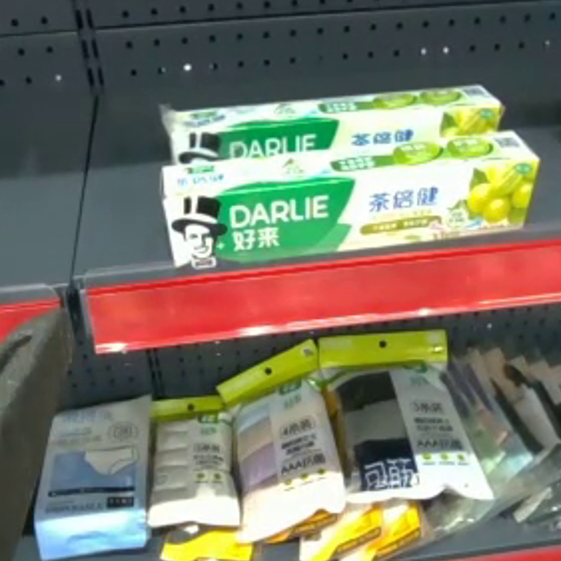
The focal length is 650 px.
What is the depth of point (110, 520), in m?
0.740
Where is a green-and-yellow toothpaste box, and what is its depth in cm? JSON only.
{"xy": [256, 208], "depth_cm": 38.2}
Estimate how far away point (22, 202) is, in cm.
45.6
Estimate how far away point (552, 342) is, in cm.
88.4
